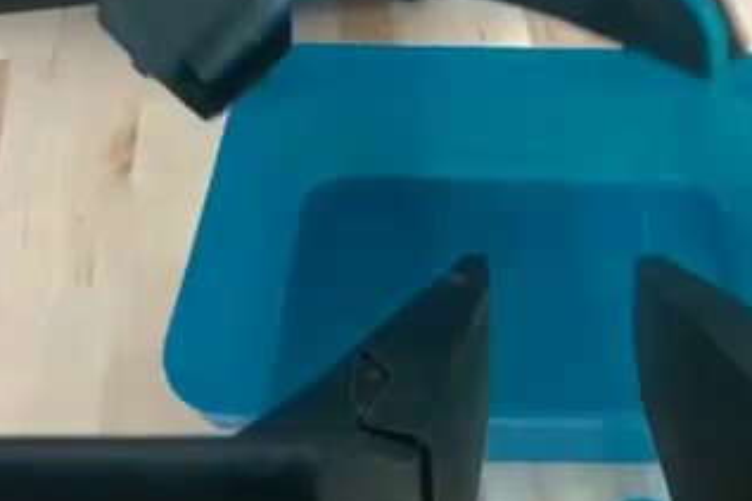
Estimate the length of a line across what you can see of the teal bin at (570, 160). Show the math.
True size ~ 13.1 cm
Opposite edges: (514, 459), (524, 51)
Apparent size = sqrt((524 - 514)**2 + (459 - 51)**2) = 408 px
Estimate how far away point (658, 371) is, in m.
0.093
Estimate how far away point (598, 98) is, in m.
0.273
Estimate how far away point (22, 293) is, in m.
0.280
